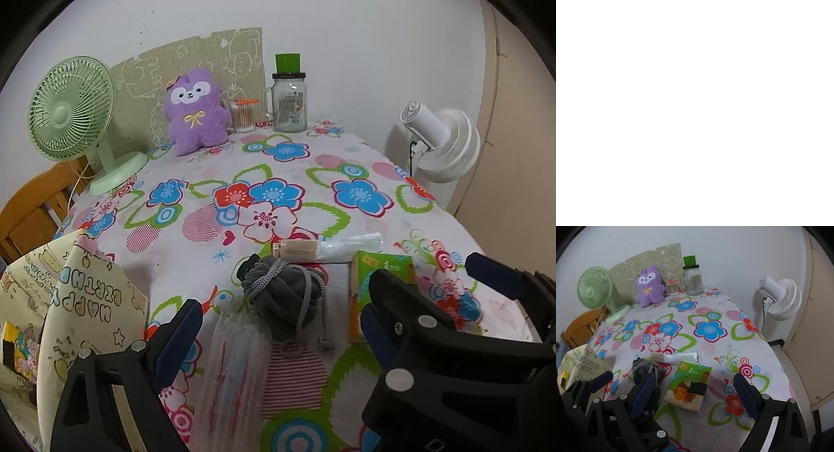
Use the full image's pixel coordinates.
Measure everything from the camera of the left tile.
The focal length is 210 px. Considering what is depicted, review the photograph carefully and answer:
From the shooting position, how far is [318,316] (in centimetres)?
15.8

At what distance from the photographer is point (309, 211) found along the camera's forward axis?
0.244 meters

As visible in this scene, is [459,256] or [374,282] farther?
[459,256]

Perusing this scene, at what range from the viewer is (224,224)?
0.772ft

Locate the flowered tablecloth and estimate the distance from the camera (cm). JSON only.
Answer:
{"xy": [358, 198], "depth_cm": 25.6}

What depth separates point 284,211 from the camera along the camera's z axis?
24.6cm

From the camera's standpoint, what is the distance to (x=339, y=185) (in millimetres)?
278

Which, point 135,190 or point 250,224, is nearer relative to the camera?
point 250,224

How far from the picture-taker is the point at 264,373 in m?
0.125

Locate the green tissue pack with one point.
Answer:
[365,280]

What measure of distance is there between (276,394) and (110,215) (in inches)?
14.15

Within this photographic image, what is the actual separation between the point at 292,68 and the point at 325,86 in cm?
20.6

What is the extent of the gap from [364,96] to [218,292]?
69.2 centimetres

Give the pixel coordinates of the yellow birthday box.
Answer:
[87, 313]

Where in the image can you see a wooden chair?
[31,208]

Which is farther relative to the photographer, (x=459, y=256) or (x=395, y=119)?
(x=395, y=119)

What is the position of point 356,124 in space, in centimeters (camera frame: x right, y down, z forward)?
(25.3, -38.9, 59.4)

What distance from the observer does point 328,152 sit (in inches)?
14.08

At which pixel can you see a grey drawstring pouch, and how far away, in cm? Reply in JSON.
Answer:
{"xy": [285, 296], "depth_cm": 14.0}

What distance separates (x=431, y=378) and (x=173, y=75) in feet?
2.084

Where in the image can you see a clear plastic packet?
[233,365]

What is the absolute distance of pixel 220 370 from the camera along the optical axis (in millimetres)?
113

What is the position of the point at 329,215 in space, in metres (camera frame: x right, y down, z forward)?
(0.056, -0.032, 0.237)
